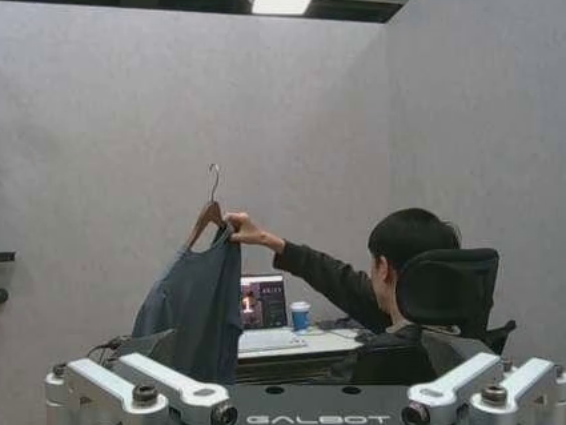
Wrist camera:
A string stretched from the point at (148, 195) to the point at (394, 96) would measure 4.0 feet.
The point at (310, 91) is at a depth of 8.1 feet.
The depth of the point at (394, 96) is 8.1 feet.
The depth of the point at (7, 20) is 7.1 feet.
The camera sees the point at (211, 87) at a depth of 7.7 feet.
